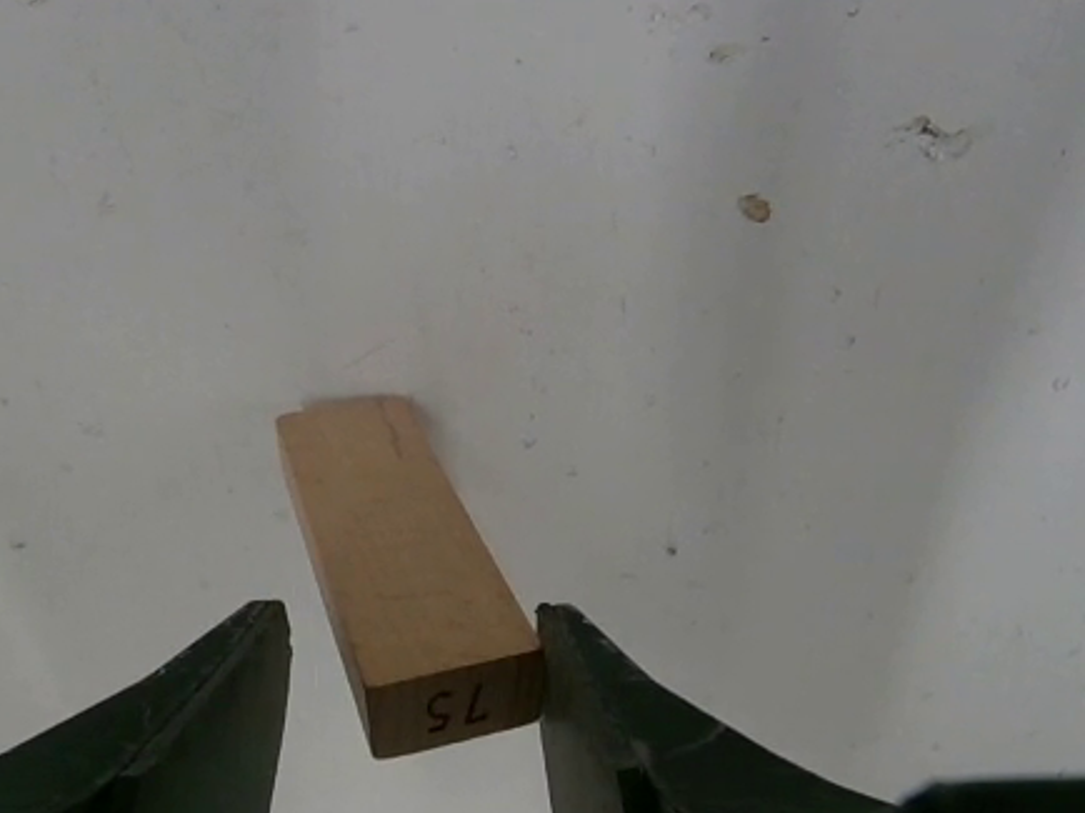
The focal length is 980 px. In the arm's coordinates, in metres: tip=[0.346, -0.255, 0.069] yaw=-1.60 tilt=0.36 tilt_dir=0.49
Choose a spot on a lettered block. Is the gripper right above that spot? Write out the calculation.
Lettered block: pixel (438, 641)
Where the gripper would land: (403, 623)
Gap right in the image ≈ 0.007 m
Gap up in the image ≈ 0.007 m
Image right, in the arm's axes = (cos(yaw), sin(yaw)) = (cos(-1.60), sin(-1.60)) = (-0.029, -1.000)
Image up, in the arm's axes = (-sin(yaw), cos(yaw)) = (1.000, -0.029)
Move = gap right × image right + gap up × image up = 0.007 × (-0.029, -1.000) + 0.007 × (1.000, -0.029) = (0.007, -0.007) m
Target = tip + move = (0.346, -0.255) + (0.007, -0.007) = (0.353, -0.262) m
Distance to move = √(0.007² + (-0.007)²) = 0.010 m
Lined up (within 0.02 m)? 0.010 < 0.02, so yes
